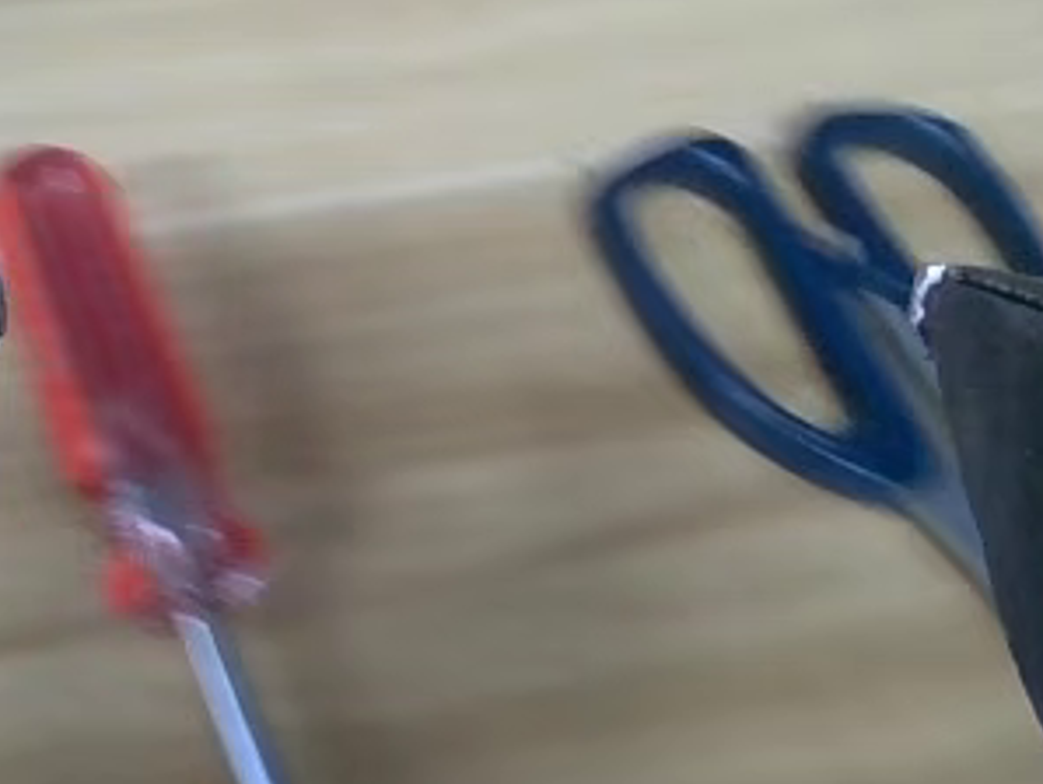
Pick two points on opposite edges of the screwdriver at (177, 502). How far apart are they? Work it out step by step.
Actual size: about 1.8 cm
Endpoints: (103, 532), (224, 484)
Apparent size = sqrt((224 - 103)^2 + (532 - 484)^2) = 130 px
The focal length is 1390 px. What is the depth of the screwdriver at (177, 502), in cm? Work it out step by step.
Distance = focal length * actual size / apparent size = 1390 * 1.8 / 130 = 19.2 cm
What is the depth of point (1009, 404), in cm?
9.5
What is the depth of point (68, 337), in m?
0.213
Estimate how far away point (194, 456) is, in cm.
20.2
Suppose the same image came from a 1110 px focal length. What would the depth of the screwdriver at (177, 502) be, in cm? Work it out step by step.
Distance = focal length * actual size / apparent size = 1110 * 1.8 / 130 = 15.4 cm
